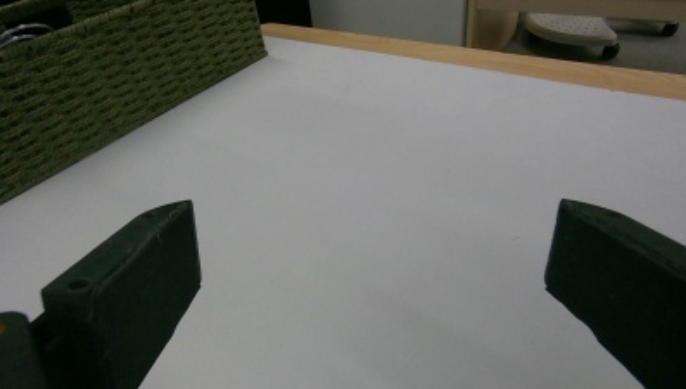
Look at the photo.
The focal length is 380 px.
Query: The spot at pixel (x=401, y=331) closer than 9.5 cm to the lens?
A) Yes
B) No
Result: B)
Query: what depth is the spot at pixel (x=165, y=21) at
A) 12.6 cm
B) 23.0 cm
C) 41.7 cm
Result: C)
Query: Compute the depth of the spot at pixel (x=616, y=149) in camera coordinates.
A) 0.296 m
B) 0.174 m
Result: A)
